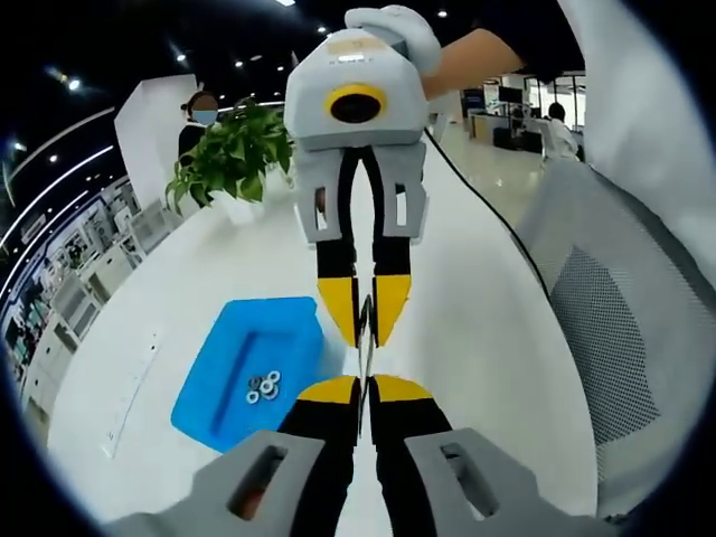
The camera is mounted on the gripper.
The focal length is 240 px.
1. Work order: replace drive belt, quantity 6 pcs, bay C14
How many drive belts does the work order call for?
6 pcs
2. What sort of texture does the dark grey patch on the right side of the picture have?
A fine, dotted mesh
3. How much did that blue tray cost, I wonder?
I can't tell the tray's price from a photo.
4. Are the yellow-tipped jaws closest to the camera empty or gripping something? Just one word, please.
Gripping
5. Does the camera see the leafy green plant at (229, 157) at a greater distance than point (391, 92)? Reply YES or NO.
YES
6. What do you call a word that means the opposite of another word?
An antonym
